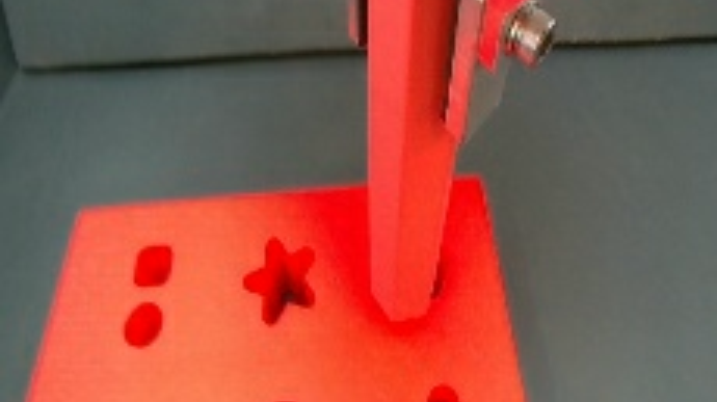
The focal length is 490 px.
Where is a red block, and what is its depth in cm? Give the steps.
Location: (188, 344)
Edge pixels: (38, 367), (515, 367)
Size in pixels = 515 - 38 = 477 px
True size ~ 22.6 cm
Depth = focal length * true size / size in pixels = 490 * 22.6 / 477 = 23.2 cm
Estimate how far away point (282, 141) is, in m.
0.36
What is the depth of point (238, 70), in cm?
39.4
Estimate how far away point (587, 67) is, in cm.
40.2
